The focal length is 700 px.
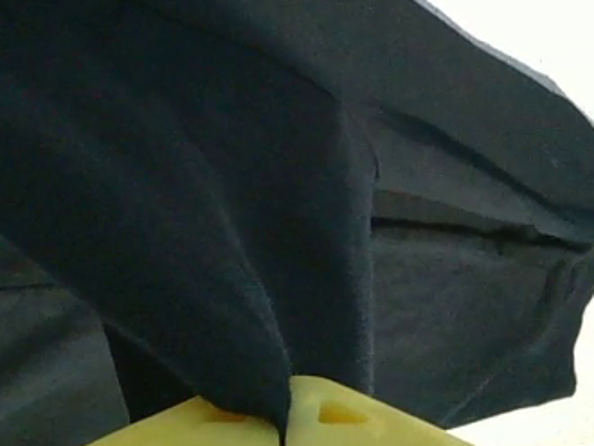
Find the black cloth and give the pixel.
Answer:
(60, 85)

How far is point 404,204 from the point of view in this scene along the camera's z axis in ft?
1.33

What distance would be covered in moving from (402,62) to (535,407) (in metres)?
0.41

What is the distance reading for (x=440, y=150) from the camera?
38.3 cm

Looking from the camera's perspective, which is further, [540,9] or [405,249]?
[540,9]

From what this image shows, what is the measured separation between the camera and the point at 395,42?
1.153 ft

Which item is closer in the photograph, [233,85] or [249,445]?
[249,445]

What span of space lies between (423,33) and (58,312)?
23.7 cm

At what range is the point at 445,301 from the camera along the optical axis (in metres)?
0.47

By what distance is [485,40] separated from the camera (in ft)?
1.43

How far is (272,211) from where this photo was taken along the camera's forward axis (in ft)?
0.75

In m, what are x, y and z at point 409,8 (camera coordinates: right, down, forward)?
(0.060, -0.115, 0.367)

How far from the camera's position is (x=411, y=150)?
0.37 m

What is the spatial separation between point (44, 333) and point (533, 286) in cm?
39.2

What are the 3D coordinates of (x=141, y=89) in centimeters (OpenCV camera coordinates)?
(-4.8, -4.1, 21.0)

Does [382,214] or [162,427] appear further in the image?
[382,214]

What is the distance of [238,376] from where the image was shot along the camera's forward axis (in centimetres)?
8.7

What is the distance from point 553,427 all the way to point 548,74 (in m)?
0.35
